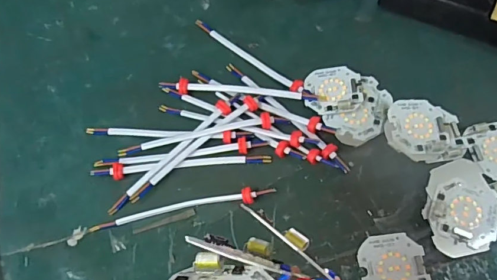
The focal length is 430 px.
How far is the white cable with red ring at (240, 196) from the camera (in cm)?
32.2
